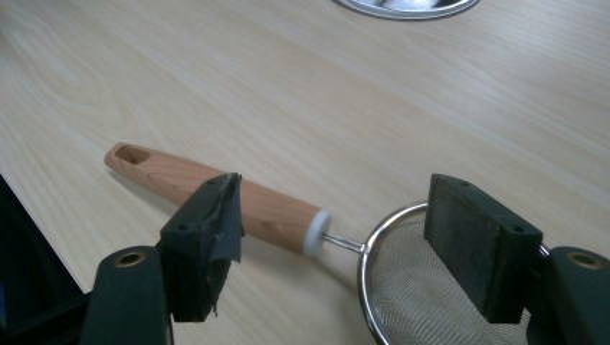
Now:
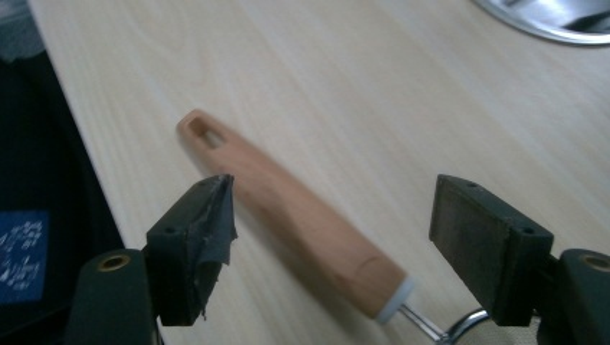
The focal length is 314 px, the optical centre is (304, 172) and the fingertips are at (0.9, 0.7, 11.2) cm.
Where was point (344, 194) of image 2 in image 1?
[265, 176]
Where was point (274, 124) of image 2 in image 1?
[193, 139]
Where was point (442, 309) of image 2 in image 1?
[355, 230]
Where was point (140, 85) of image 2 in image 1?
[67, 140]
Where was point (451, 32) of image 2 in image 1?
[330, 32]
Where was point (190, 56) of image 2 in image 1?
[109, 106]
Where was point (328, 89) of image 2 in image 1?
[236, 101]
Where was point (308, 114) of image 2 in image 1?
[222, 123]
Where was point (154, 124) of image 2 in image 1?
[84, 167]
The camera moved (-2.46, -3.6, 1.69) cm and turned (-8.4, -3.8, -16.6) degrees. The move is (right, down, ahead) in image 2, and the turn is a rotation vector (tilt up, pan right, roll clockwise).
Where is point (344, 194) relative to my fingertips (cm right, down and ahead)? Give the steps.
Match in image 1: (265, 176)
Lens distortion: small
Corrected for the turn = (265, 176) rotated by (8.4, 3.8, 16.6) degrees = (293, 122)
Shift in y = 122 - 194 = -72 px
Pixels from centre = 122 - 172 = -50 px
Depth = (focal length × move down - pixels from centre × move ahead) / shift = (314 × (-3.6) - (-50) × 1.69) / (-72) = (-1130.4 - (-84.5)) / (-72) = -1045.9 / (-72) = 14.5 cm
Right of the camera = (x - centre x) × depth / focal length = (344 - 304) × 14.5 / 314 = 1.8 cm
Down from the camera = (y - centre y) × depth / focal length = (194 - 172) × 14.5 / 314 = 1.0 cm
Offset = (right, down, depth) - fingertips = (1.8, 1.0, 14.5) - (0.9, 0.7, 11.2) = (0.9, 0.3, 3.3) cm
Would closing now pinch that exact spot? no
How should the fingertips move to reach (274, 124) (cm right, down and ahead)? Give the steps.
Match in image 1: (193, 139)
Lens distortion: small
Corrected for the turn = (193, 139) rotated by (8.4, 3.8, 16.6) degrees = (233, 65)
Shift in y = 65 - 124 = -59 px
Pixels from centre = 65 - 172 = -107 px
Depth = (focal length × move down - pixels from centre × move ahead) / shift = (314 × (-3.6) - (-107) × 1.69) / (-59) = (-1130.4 - (-180.83)) / (-59) = -949.57 / (-59) = 16.1 cm
Right of the camera = (x - centre x) × depth / focal length = (274 - 304) × 16.1 / 314 = -1.5 cm
Down from the camera = (y - centre y) × depth / focal length = (124 - 172) × 16.1 / 314 = -2.5 cm
Offset = (right, down, depth) - fingertips = (-1.5, -2.5, 16.1) - (0.9, 0.7, 11.2) = (-2.4, -3.2, 4.9) cm
Would closing now pinch that exact spot? no
